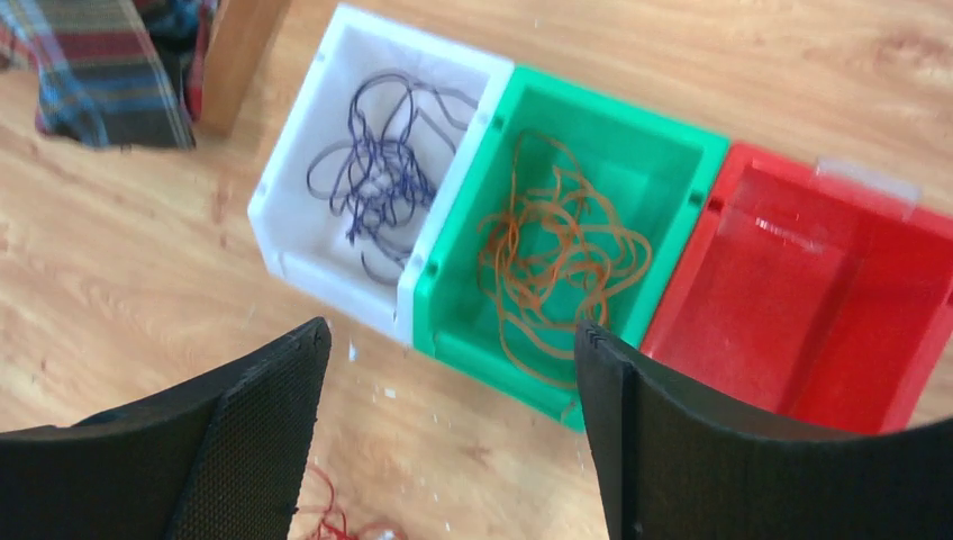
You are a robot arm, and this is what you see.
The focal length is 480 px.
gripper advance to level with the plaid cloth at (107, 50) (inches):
8.5
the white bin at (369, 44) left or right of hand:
left
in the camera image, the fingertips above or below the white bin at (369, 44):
below
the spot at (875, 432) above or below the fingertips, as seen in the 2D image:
below
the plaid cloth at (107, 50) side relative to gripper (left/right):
left
